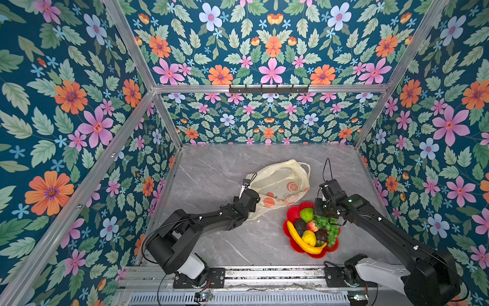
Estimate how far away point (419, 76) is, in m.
0.797
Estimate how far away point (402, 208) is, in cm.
90.0
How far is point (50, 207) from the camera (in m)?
0.509
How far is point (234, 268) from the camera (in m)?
0.787
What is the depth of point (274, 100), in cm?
102.3
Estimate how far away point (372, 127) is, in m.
1.117
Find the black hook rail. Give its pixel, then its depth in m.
(304, 91), 0.943 m
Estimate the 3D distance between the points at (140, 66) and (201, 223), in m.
0.790
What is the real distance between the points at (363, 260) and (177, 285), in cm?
71.1
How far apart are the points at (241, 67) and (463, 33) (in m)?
0.809
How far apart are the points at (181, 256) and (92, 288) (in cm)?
45.4
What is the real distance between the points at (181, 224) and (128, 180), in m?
0.485
